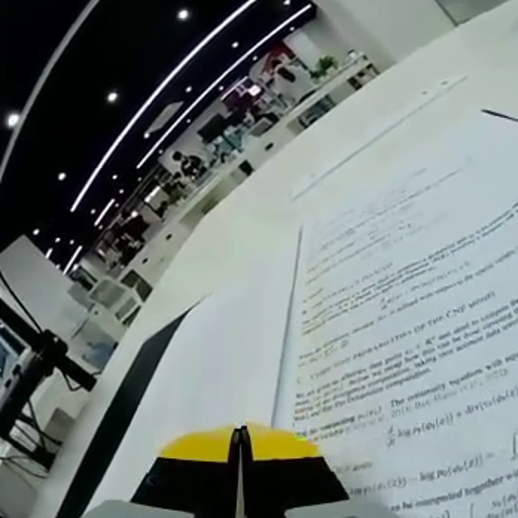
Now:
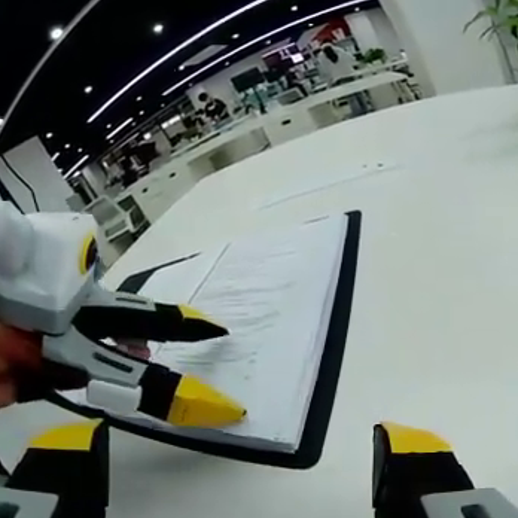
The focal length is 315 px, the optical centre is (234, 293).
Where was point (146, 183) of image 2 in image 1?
[145, 254]
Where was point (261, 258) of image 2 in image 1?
[395, 205]
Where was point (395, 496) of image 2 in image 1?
on the gripper
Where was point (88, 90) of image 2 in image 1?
[62, 177]
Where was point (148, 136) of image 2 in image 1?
[134, 213]
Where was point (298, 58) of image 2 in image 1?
[255, 90]
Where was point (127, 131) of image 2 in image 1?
[112, 214]
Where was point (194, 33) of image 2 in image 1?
[149, 95]
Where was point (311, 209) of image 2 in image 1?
[402, 143]
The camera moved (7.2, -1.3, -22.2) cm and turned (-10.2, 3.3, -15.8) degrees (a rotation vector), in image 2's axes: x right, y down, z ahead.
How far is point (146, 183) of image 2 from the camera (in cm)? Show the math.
In image 1: (145, 254)
Lens distortion: too large to triangulate
Depth ≈ 284.6 cm
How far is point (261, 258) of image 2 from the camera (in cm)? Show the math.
In image 1: (395, 205)
Lens distortion: too large to triangulate
Depth ≈ 39.0 cm
